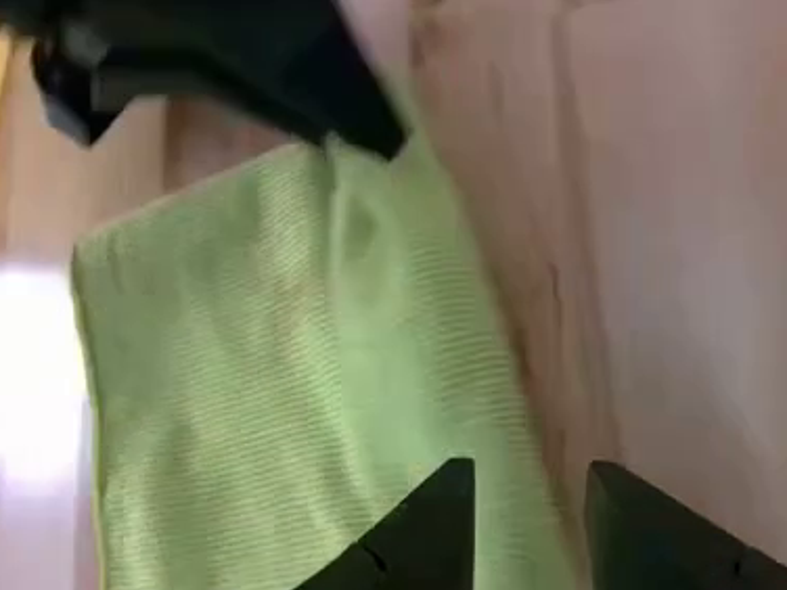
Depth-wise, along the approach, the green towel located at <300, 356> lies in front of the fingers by 8.0 centimetres.
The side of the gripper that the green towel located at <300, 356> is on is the left.
